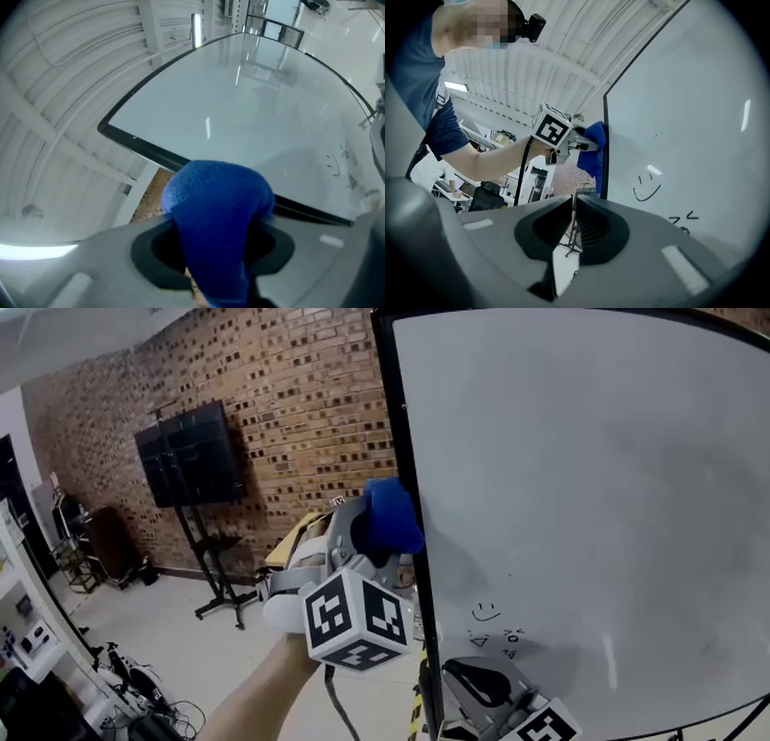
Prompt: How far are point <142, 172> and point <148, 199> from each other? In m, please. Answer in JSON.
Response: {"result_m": 0.46}

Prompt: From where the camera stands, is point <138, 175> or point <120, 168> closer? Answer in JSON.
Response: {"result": "point <120, 168>"}

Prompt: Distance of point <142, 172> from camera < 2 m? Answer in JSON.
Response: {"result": true}

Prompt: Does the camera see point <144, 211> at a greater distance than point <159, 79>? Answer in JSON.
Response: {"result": true}

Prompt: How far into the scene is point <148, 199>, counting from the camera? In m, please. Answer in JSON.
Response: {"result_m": 1.35}

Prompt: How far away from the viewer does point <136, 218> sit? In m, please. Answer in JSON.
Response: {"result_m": 1.22}

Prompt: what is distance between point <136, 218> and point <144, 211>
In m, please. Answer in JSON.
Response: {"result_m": 0.15}

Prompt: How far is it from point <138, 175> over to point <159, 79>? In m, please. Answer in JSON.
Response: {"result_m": 1.64}

